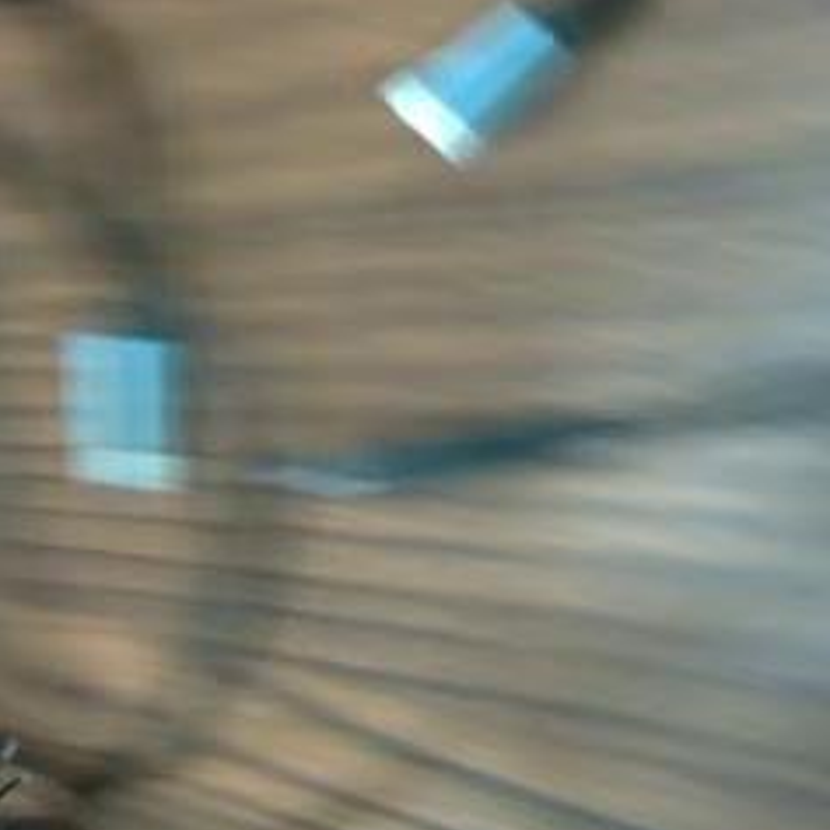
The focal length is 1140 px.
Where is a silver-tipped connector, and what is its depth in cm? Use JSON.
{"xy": [467, 92], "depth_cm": 18.7}
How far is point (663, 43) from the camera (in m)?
0.174
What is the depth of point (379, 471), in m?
0.187
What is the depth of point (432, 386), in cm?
18.4
